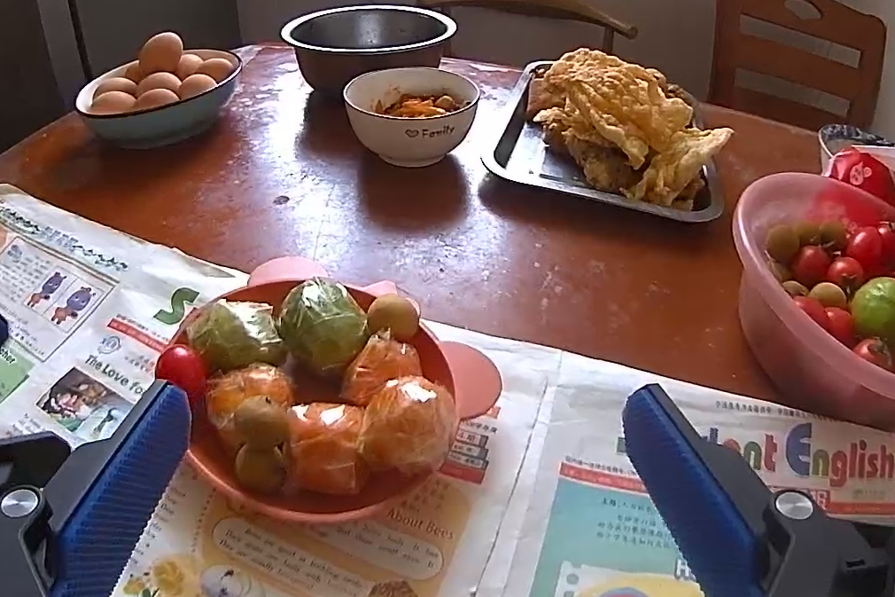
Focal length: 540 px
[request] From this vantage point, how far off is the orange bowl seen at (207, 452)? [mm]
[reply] approx. 230mm
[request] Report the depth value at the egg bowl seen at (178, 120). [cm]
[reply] approx. 47.8cm
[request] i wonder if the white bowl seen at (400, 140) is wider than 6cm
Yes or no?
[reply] yes
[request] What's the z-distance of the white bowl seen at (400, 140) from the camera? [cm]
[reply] approx. 42.3cm
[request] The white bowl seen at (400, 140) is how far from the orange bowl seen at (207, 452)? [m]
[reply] approx. 0.277m
